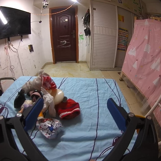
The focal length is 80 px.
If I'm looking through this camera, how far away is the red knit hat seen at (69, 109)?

about 8.1 in

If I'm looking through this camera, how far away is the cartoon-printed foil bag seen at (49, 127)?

about 5.8 in

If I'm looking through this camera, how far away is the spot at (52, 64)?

about 98.3 in

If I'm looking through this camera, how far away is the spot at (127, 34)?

about 62.6 in

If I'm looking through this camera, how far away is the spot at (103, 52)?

about 72.9 in

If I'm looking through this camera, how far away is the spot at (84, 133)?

about 6.3 in

